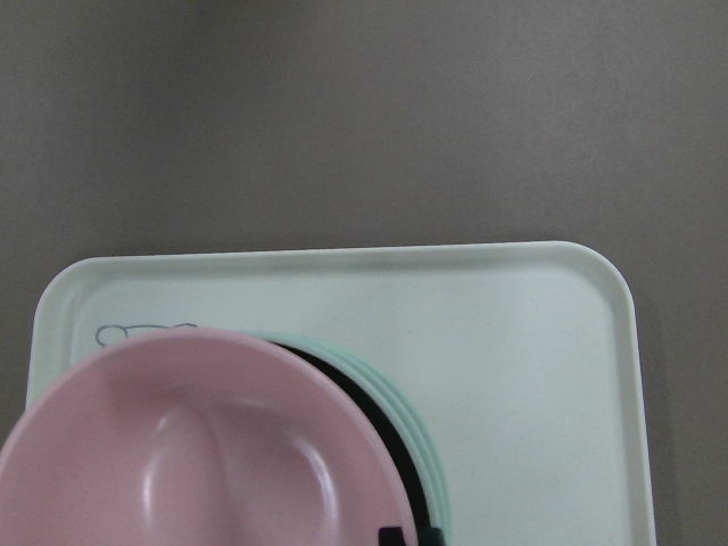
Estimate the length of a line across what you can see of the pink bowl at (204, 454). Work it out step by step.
Physical span ~ 12.9 cm
Edges: (9, 437), (379, 437)
Span in pixels = 379 - 9 = 370 px
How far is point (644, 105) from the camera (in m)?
0.275
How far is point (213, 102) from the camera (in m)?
0.305
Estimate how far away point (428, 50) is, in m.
0.295
